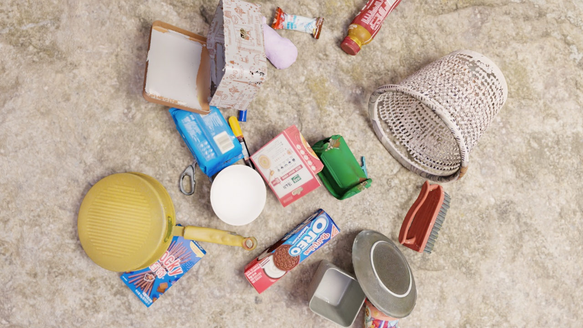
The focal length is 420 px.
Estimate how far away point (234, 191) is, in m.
0.80
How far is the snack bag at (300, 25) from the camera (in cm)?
87.9
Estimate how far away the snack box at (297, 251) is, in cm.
85.0
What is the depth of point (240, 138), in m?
0.87
